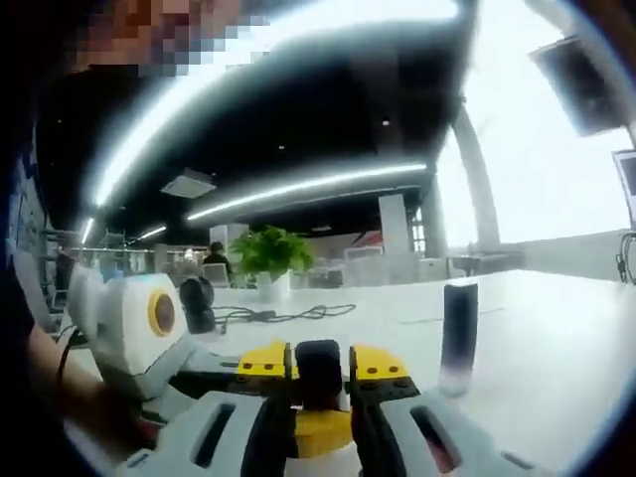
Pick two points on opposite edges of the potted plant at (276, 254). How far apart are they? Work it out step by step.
Actual size ~ 25.1 cm
Edges: (253, 276), (298, 236)
Size in pixels = sqrt((298 - 253)**2 + (276 - 236)**2) = 60 px
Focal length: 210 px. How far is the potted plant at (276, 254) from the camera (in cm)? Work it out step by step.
Distance from the camera = focal length * actual size / size in pixels = 210 * 25.1 / 60 = 87.8 cm
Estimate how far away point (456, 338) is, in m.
0.17
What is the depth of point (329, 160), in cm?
358.2
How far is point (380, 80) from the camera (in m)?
1.79
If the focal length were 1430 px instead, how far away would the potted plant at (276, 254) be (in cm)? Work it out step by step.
Distance from the camera = focal length * actual size / size in pixels = 1430 * 25.1 / 60 = 598.2 cm
